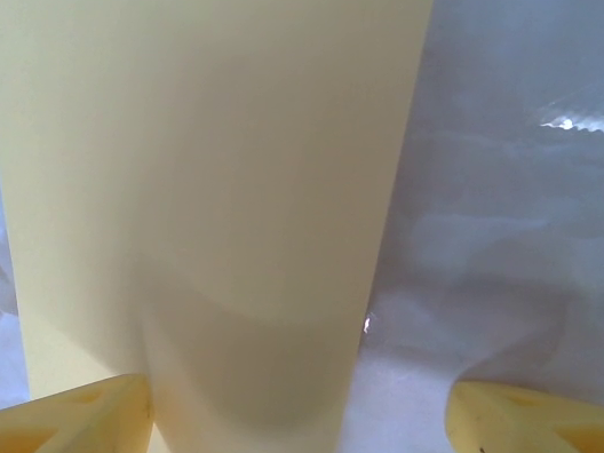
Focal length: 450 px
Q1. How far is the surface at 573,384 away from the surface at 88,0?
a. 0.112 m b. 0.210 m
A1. a.

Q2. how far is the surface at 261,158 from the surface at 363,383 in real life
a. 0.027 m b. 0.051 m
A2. b.

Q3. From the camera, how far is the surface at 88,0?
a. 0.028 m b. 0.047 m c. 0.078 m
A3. c.

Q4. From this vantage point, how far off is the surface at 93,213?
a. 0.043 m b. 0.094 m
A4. b.

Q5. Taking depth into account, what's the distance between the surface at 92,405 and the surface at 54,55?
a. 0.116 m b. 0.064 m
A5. b.

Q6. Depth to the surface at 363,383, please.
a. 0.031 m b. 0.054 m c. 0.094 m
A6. c.

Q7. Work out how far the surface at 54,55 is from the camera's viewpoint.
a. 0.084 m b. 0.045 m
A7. a.

